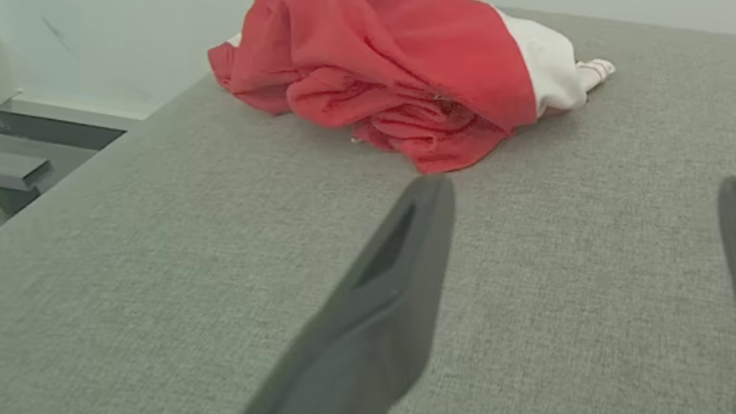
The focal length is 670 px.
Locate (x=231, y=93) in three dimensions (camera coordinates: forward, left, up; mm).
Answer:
(382, 70, 61)

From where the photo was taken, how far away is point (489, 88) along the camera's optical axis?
28.3 cm

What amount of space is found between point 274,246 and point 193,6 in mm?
609

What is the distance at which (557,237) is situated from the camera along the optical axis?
0.264 metres

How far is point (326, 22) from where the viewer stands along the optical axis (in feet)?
1.026

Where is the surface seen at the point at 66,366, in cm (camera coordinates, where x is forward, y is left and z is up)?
(26.9, 10.2, -5.6)

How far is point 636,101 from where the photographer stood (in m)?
0.336

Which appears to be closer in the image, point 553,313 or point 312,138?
point 553,313

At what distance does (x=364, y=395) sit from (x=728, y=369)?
0.173 m

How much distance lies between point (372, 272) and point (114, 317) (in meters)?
0.216

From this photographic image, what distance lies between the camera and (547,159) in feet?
1.003

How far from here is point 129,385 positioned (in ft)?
0.839

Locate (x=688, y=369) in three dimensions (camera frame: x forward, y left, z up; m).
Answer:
(0.206, -0.106, -0.056)

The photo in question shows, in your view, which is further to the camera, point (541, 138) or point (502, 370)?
point (541, 138)

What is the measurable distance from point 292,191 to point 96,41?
2.274 feet

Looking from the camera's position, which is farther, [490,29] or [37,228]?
[37,228]

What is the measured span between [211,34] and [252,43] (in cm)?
50.3

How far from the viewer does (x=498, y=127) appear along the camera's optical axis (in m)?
0.319

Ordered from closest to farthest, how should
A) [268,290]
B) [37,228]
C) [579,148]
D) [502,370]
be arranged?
[502,370], [268,290], [579,148], [37,228]

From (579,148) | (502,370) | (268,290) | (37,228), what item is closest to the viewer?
(502,370)

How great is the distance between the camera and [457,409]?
21.8 cm

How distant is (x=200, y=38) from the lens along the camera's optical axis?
33.44 inches

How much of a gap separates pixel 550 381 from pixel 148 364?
141 mm
